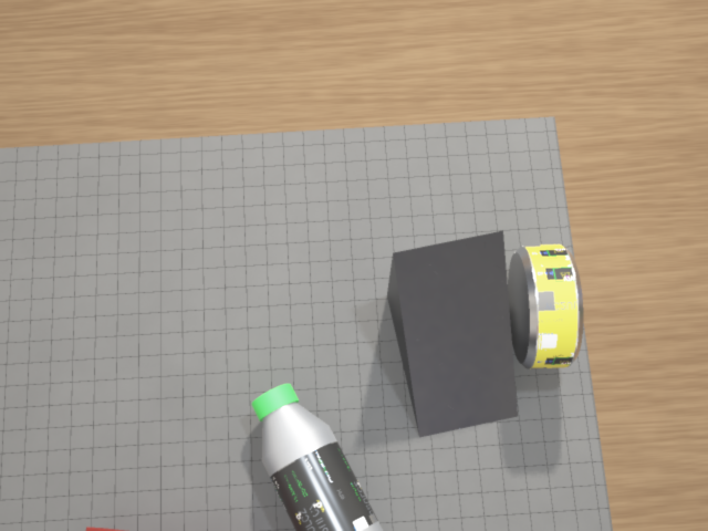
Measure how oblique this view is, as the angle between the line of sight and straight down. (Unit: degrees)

Around 17°

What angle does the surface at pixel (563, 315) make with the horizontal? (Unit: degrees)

Around 22°

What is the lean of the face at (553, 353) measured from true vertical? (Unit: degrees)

Around 28°

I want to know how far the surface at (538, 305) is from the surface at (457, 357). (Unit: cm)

Around 6.9 centimetres

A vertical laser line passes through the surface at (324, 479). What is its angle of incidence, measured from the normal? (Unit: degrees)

Around 15°

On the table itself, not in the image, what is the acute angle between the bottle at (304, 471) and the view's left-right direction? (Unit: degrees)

Around 62°

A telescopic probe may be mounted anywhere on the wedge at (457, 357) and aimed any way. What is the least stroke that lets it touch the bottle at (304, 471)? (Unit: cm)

Around 5.8 centimetres

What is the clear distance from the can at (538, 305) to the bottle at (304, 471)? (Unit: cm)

Around 13.6 centimetres

